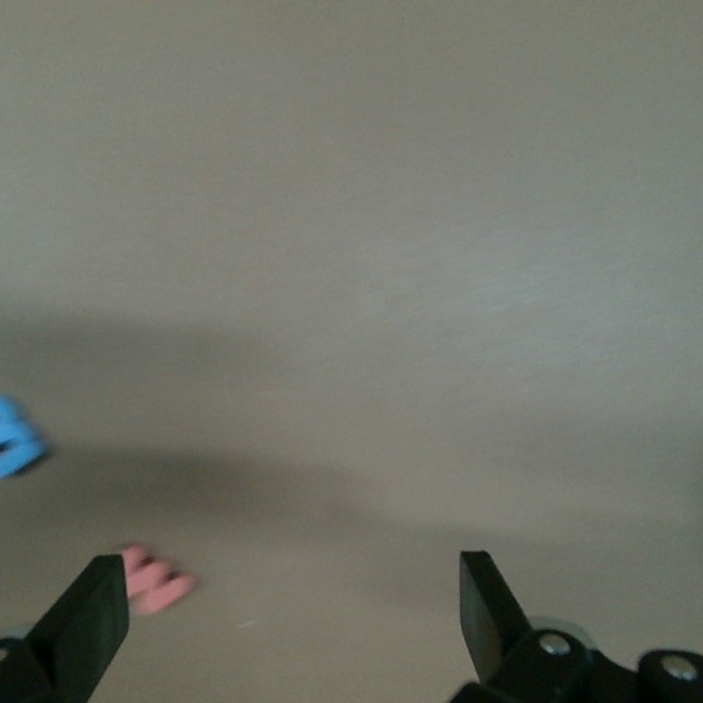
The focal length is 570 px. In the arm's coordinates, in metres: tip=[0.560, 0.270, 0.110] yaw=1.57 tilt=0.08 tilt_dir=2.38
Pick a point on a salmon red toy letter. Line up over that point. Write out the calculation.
Salmon red toy letter: at (157, 577)
Spot straight below the gripper: (293, 462)
Offset right in the image ≈ -0.066 m
Offset up in the image ≈ -0.052 m
Image right, in the arm's axes = (cos(yaw), sin(yaw)) = (cos(1.57), sin(1.57)) = (0.001, 1.000)
Image up, in the arm's axes = (-sin(yaw), cos(yaw)) = (-1.000, 0.001)
Move = offset right × image right + offset up × image up = -0.066 × (0.001, 1.000) + (-0.052) × (-1.000, 0.001) = (0.052, -0.066) m
Goal = tip + move = (0.560, 0.270) + (0.052, -0.066) = (0.612, 0.204) m
Distance to move = √(0.052² + (-0.066)²) = 0.084 m
Lined up already (within 0.02 m)? 0.084 ≥ 0.02, so no
